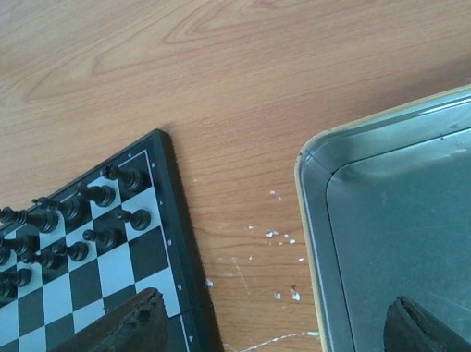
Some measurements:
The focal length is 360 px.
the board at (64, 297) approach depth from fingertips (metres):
0.134
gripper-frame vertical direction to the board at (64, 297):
down
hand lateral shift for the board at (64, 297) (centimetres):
left 16.6
